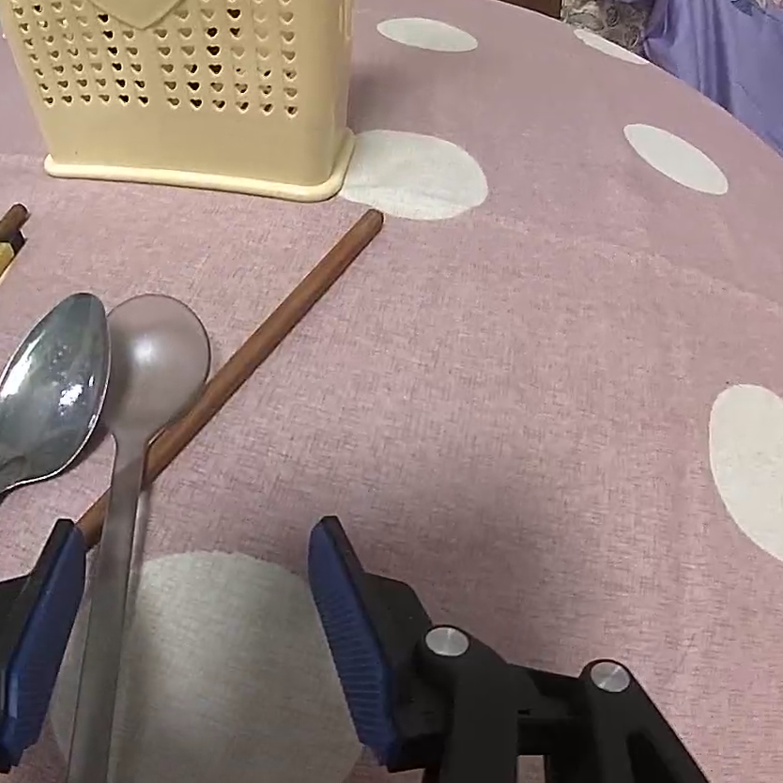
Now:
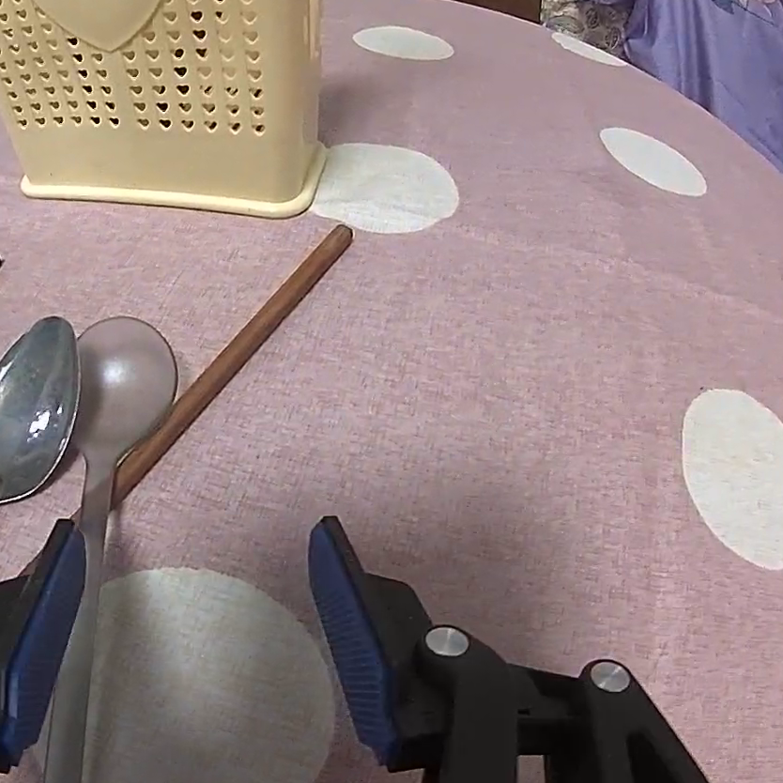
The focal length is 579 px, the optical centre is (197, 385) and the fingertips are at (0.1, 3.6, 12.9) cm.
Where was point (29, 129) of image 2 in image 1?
[56, 106]
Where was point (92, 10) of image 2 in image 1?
out of view
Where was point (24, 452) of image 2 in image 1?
[51, 430]
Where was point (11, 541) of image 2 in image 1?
[36, 522]
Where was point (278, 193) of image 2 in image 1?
[309, 176]
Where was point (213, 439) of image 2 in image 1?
[246, 421]
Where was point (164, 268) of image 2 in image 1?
[193, 248]
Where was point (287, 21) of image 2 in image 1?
[323, 3]
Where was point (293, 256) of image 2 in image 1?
[324, 239]
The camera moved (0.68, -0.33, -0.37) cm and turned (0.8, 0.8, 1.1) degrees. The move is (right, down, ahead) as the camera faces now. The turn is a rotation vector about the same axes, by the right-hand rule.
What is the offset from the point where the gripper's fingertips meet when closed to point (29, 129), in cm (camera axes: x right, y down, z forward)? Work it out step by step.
Same point in image 1: (56, 106)
Lens distortion: too large to triangulate
Depth by eye ≈ 22.0 cm
Right of the camera ≈ -7.1 cm
Down from the camera ≈ -10.8 cm
Offset = (right, down, depth) - fingertips = (-7.1, -10.8, 22.0) - (0.1, 3.6, 12.9) = (-7.2, -14.4, 9.1) cm
Is that point where the fingertips would close? no
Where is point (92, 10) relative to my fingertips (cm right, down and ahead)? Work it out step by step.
Same point in image 1: out of view, so can't triangulate
Depth by eye ≈ 16.4 cm
Right of the camera ≈ -3.6 cm
Down from the camera ≈ -12.7 cm
Offset = (right, down, depth) - fingertips = (-3.6, -12.7, 16.4) - (0.1, 3.6, 12.9) = (-3.7, -16.3, 3.5) cm
Is that point where the fingertips would close? no
